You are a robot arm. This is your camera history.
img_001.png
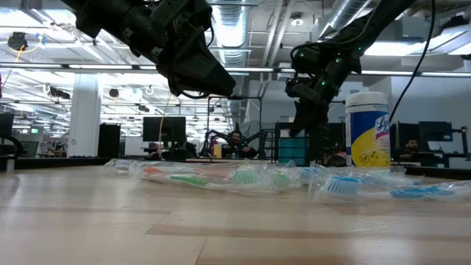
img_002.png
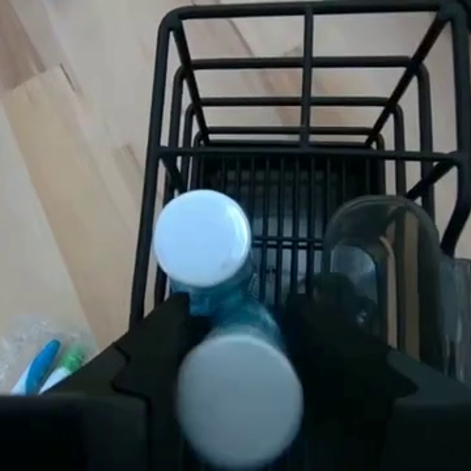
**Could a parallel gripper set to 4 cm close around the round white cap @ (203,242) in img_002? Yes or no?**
yes

